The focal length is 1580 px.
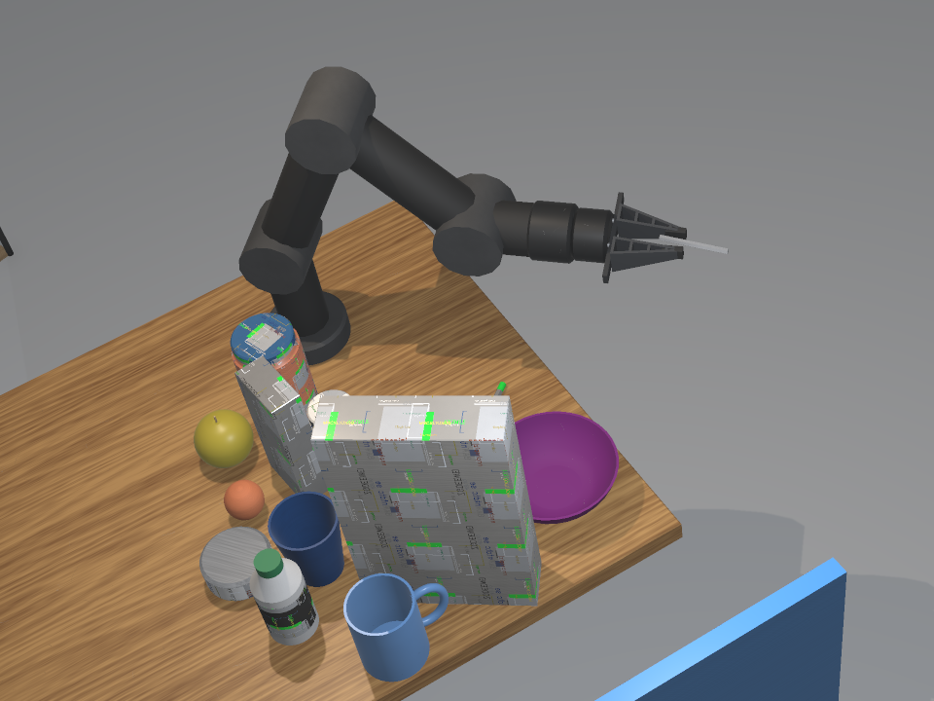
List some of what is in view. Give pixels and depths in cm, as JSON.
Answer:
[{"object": "cup", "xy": [305, 530], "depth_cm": 182.4}, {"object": "box", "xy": [281, 425], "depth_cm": 178.4}]

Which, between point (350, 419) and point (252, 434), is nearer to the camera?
point (350, 419)

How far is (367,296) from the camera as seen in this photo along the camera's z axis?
2109mm

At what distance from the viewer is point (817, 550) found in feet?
9.134

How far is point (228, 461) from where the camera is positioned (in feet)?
6.279

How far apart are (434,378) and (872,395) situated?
128.4 centimetres

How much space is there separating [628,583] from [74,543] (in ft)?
3.886

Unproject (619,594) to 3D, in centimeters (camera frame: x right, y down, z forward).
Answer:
(26.9, 43.0, 278.3)

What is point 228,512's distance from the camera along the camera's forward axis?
187.4 centimetres

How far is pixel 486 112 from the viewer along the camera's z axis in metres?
3.700

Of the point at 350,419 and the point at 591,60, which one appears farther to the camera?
the point at 591,60

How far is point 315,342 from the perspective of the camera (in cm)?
201.9

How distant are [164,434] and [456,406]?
0.573 metres

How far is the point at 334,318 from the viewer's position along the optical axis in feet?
6.700

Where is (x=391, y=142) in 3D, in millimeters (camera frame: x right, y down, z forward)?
(-85, -234, 1772)

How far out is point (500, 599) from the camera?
1751 millimetres

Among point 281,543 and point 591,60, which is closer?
point 281,543

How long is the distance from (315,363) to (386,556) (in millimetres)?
399
